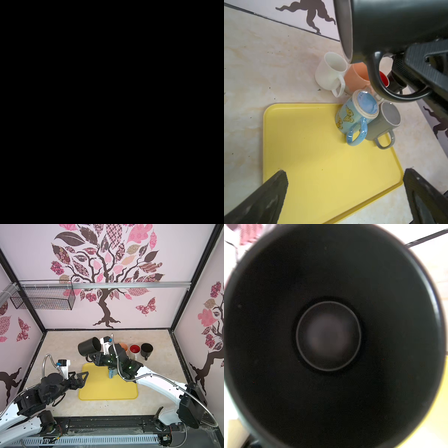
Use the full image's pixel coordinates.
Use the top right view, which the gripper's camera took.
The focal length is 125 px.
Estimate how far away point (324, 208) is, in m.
0.270
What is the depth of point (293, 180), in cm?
26.7
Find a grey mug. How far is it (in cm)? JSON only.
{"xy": [382, 124], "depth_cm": 34.3}
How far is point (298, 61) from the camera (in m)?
0.439
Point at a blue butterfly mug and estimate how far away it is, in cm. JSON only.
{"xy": [349, 116], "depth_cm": 32.5}
